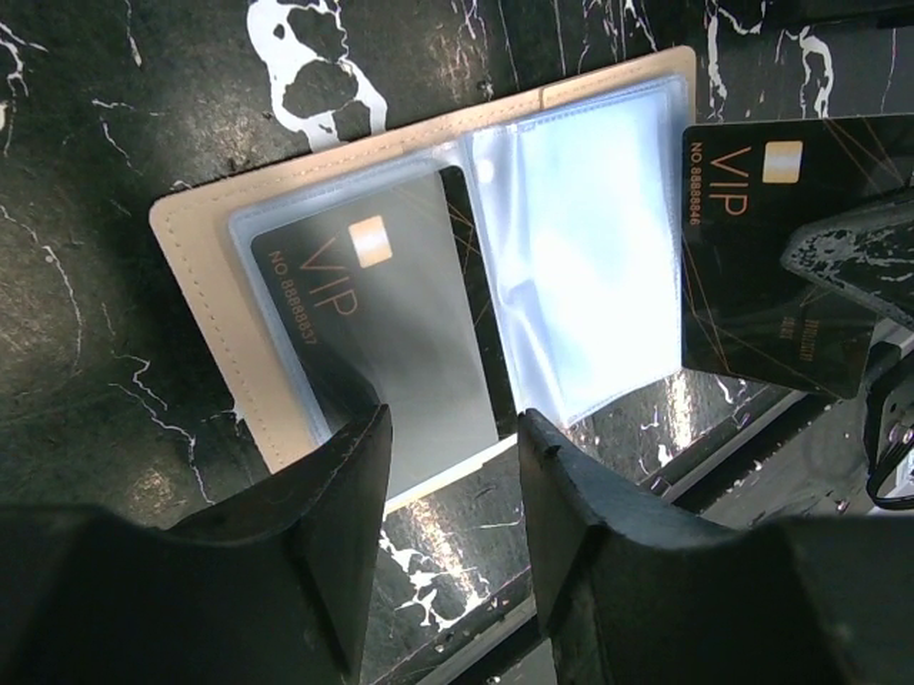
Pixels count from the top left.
- If the image is given a quarter turn counterclockwise, would the dark credit card near column 760, row 179 end up above or below the dark grey VIP card near column 376, row 278?
Options: below | above
- above
- If an outpainting tool extended the scene outward past the dark credit card near column 760, row 179, away from the dark grey VIP card near column 376, row 278, which border would grow, right or left?
Options: right | left
- right
